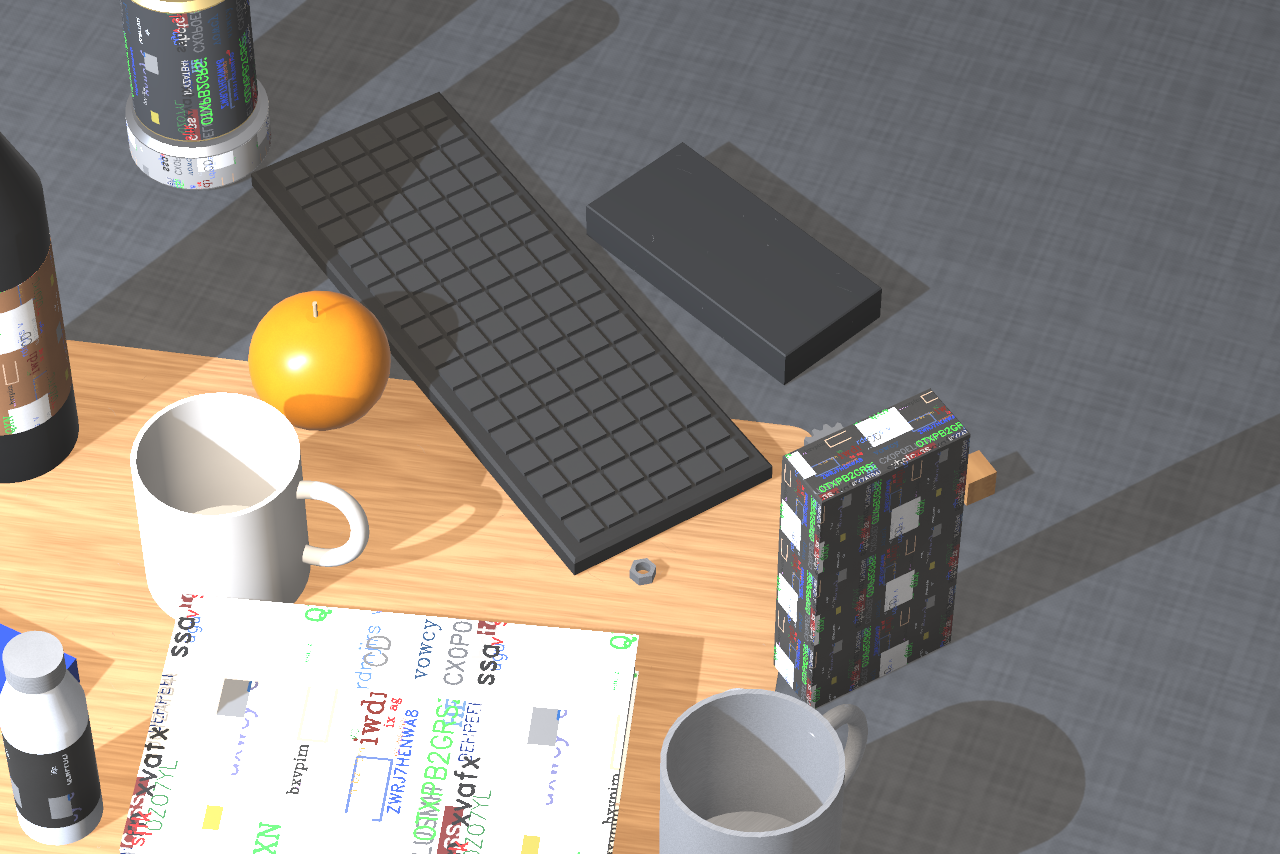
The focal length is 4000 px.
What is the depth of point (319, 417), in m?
2.214
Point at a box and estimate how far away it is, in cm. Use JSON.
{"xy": [733, 262], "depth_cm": 230.5}
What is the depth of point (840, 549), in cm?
203.0
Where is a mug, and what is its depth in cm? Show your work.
Position in the image: (226, 476)
Edges: (235, 393), (264, 600)
Size in the image = sqrt((264 - 235)**2 + (600 - 393)**2) = 209 px
Physical size ~ 11.2 cm
Distance = focal length * physical size / size in the image = 4000 * 11.2 / 209 = 214.4 cm
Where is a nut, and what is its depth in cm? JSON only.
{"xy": [642, 566], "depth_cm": 218.2}
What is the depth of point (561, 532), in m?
2.183
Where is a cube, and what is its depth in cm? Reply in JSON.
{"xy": [979, 478], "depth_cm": 220.4}
